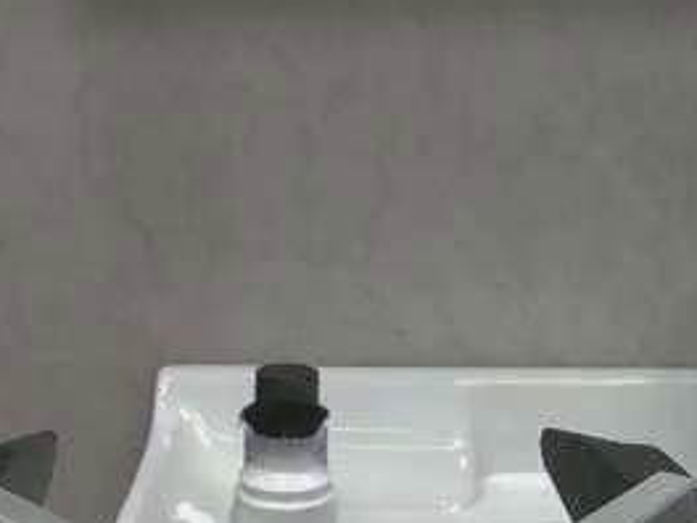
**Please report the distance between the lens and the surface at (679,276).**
718 millimetres, roughly.

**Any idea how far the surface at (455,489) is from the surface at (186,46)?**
That's roughly 334 millimetres.

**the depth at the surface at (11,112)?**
Estimated at 673 millimetres.

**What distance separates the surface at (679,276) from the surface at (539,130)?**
About 138 millimetres, straight-line.

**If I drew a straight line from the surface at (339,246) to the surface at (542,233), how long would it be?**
Roughly 136 millimetres.

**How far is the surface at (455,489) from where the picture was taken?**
Estimated at 668 millimetres.

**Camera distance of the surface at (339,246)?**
Maybe 702 millimetres.

